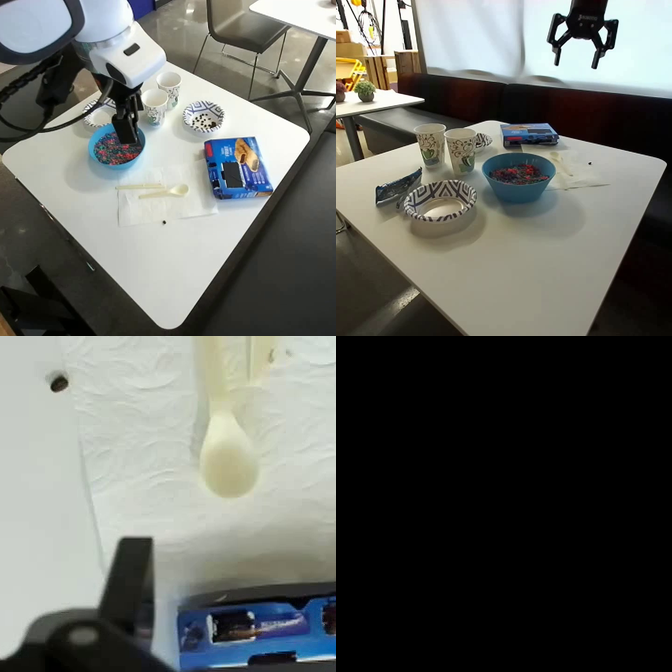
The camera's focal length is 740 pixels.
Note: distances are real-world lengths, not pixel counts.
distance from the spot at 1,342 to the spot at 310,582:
9.7 inches
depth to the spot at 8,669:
4.6 inches
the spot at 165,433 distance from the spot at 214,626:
4.9 inches
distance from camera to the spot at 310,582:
19.1 inches
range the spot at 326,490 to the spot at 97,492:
5.7 inches
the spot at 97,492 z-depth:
18.0 inches
